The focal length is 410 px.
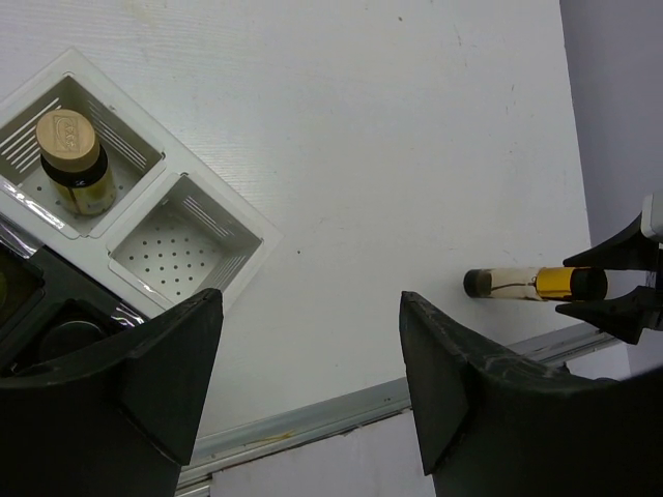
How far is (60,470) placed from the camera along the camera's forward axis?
0.210 ft

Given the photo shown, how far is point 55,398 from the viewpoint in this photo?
5.9 cm

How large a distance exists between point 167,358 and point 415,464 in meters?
0.508

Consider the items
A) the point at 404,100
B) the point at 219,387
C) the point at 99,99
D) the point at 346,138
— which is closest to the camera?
the point at 99,99

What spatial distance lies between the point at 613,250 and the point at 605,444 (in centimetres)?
46.6

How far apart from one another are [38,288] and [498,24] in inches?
28.62

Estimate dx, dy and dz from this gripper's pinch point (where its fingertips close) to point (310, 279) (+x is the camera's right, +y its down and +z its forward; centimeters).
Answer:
(-1.0, 1.4, 32.0)

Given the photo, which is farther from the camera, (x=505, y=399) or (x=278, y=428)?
(x=278, y=428)

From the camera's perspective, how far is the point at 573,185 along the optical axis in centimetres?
71.9

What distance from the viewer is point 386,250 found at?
0.522m

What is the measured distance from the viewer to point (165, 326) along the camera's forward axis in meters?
0.105

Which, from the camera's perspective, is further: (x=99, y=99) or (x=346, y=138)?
(x=346, y=138)

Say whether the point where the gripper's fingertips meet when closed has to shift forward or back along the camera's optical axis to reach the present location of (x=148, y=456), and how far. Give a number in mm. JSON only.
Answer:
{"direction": "back", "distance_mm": 60}

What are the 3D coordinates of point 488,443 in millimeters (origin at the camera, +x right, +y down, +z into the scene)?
(28, 32, 68)

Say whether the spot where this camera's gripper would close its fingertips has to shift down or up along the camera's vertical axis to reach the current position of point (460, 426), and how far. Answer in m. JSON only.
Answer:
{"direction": "down", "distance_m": 0.018}

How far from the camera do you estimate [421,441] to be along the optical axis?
0.378ft

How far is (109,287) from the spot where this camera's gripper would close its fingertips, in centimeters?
17.3

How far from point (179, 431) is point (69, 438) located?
5.0cm

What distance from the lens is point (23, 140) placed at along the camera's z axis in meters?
0.272

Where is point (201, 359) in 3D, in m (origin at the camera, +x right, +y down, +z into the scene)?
(-0.038, 0.033, 0.126)

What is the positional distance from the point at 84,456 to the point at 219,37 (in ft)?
1.512

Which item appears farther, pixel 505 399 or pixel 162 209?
pixel 162 209

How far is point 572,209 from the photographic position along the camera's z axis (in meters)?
0.713

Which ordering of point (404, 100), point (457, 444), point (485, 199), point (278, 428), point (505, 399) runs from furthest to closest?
point (485, 199)
point (404, 100)
point (278, 428)
point (457, 444)
point (505, 399)

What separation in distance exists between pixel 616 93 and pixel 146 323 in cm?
90.3

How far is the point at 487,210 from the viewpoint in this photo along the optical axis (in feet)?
2.010

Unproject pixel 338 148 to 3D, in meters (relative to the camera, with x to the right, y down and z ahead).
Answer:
(0.018, -0.127, 0.497)
